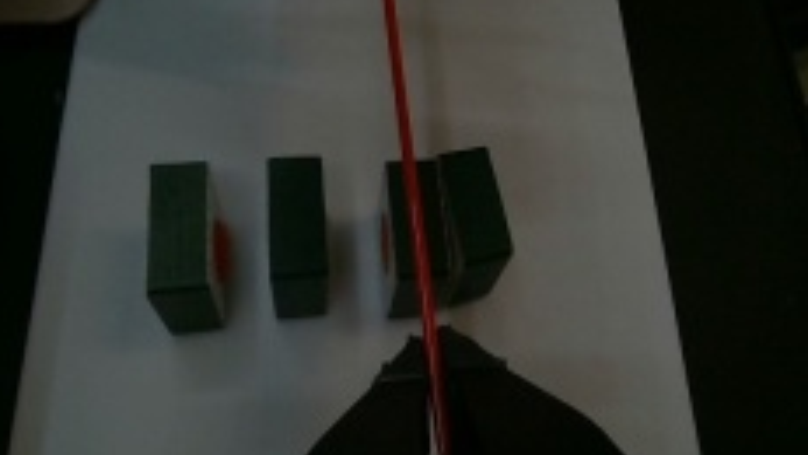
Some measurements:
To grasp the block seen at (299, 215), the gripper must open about 1.8cm.
